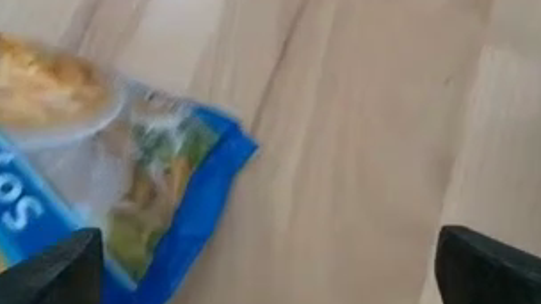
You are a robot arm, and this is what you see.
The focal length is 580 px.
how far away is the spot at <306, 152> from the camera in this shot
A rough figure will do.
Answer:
Roughly 19 cm.
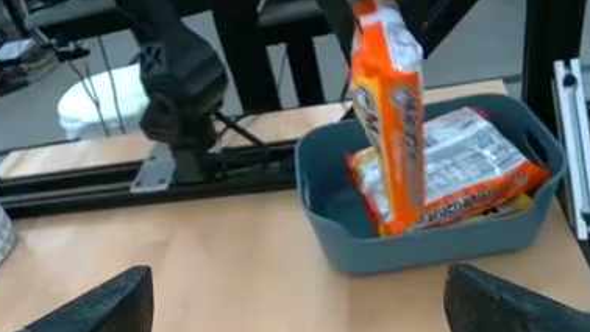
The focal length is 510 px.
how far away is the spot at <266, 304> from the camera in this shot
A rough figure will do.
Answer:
Roughly 43 cm.
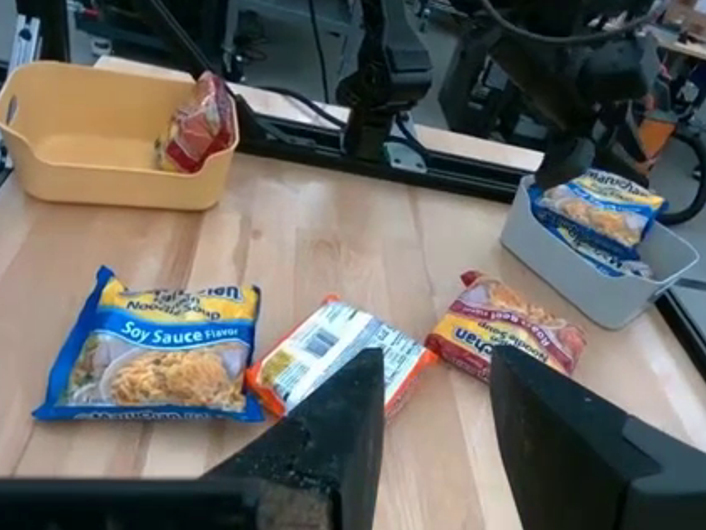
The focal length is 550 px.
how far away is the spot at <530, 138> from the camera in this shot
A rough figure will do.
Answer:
Roughly 299 cm.
